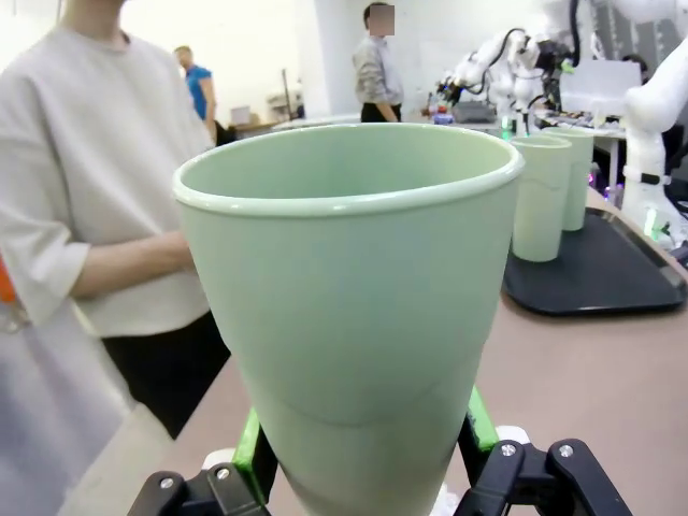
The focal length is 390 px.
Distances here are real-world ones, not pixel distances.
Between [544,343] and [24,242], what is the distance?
59.5 centimetres

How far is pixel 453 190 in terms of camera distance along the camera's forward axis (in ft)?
0.181

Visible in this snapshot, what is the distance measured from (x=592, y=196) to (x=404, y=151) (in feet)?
2.679

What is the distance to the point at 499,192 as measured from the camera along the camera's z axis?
0.200 ft

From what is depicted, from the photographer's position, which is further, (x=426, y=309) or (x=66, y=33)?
(x=66, y=33)

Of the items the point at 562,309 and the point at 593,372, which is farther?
the point at 562,309

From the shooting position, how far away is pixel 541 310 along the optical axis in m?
0.381

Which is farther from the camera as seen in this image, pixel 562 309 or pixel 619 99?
pixel 619 99

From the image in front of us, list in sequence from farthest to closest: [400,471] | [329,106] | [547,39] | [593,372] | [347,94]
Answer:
[347,94], [329,106], [547,39], [593,372], [400,471]

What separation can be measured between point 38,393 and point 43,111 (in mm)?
1915

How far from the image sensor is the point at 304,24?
11.025 feet

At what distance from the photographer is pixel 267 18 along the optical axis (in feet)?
14.235

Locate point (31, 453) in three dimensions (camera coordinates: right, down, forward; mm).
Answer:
(-1389, 844, 1187)

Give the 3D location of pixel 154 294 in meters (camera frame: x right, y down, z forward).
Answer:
(-0.273, 0.043, 0.521)

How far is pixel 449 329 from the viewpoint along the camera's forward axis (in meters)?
0.070

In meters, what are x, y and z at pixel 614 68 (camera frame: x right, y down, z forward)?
(1.603, -1.156, 1.696)

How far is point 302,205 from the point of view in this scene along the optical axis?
5.3cm

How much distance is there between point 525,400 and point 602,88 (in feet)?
7.920

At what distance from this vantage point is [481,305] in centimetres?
7.3

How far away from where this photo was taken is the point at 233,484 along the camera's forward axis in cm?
8.6

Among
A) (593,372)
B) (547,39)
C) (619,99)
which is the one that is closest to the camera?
(593,372)

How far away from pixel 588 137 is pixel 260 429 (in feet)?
1.972

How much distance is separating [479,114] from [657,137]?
5.133 feet
